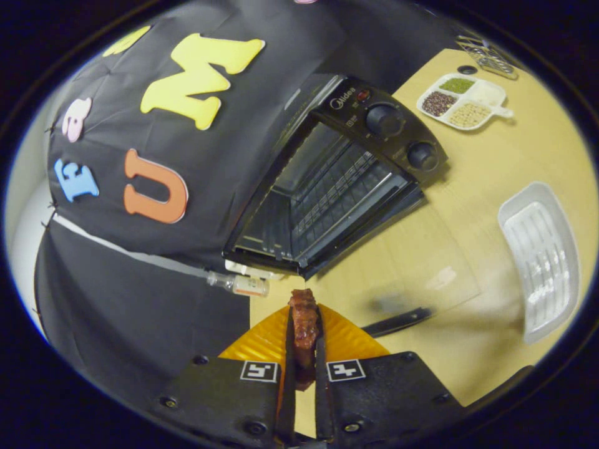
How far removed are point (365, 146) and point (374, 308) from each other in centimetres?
24.2

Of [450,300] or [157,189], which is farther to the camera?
[157,189]

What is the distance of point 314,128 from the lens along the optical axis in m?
0.17

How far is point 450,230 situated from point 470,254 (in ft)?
0.15

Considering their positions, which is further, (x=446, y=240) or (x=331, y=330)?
(x=446, y=240)

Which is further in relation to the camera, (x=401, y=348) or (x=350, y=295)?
(x=350, y=295)

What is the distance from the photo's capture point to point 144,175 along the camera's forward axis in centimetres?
52.9

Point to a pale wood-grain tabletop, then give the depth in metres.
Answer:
(437, 250), 0.202 metres

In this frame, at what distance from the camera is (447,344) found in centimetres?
13.3

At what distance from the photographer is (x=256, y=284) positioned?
547 mm

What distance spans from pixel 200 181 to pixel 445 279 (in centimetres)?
67.4

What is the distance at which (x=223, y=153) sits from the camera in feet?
1.73

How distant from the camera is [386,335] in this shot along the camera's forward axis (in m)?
0.21

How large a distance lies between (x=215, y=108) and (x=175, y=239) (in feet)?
1.99

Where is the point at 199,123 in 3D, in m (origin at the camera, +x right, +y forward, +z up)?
(-0.290, 0.452, 0.335)

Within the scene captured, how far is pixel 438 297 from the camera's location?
174 millimetres

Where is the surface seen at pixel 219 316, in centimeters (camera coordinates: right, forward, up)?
(-34.3, 71.6, -44.4)

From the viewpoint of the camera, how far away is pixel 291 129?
171mm
